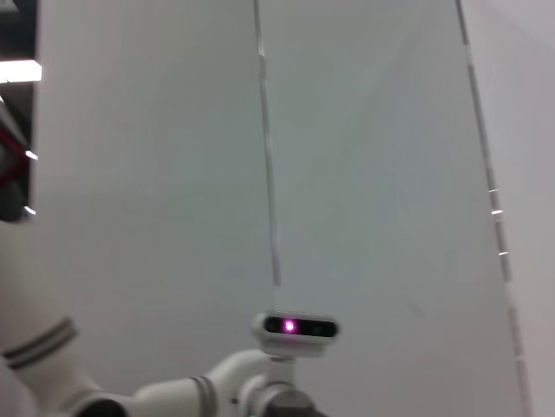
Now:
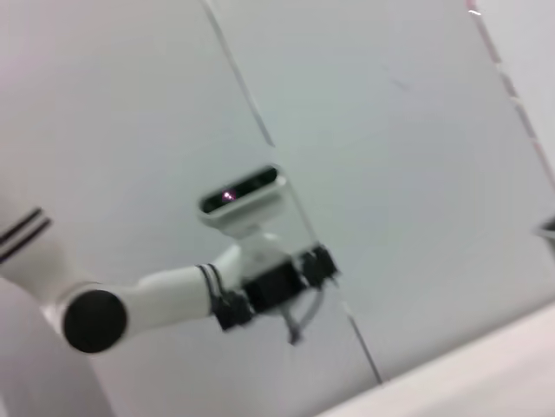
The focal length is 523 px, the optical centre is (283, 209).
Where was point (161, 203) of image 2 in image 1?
[150, 342]
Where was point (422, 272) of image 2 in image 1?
out of view
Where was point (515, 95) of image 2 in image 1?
[521, 353]
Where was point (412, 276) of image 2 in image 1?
out of view
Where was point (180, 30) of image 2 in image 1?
[229, 191]
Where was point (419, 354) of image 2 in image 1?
out of view
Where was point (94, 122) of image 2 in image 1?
[121, 245]
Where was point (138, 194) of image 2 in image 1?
[132, 325]
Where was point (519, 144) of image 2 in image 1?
[509, 403]
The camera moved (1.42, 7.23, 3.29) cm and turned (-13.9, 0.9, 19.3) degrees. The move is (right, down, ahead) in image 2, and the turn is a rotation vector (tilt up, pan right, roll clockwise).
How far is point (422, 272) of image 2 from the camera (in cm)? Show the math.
In image 1: out of view, so can't triangulate
Depth by eye: about 82.8 cm
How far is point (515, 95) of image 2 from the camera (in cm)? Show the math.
In image 1: (521, 353)
Lens distortion: small
Without the rotation = (521, 353) rotated by (13.9, -0.9, -19.3) degrees = (520, 142)
Disparity in y = 142 - 95 = 47 px
Pixels from centre = 142 - 209 = -67 px
Depth = (focal length * move down - pixels from centre * move ahead) / disparity = (523 * 7.23 - (-67) * 3.29) / 47 = (3781.29 - (-220.43)) / 47 = 4001.72 / 47 = 85.1 cm
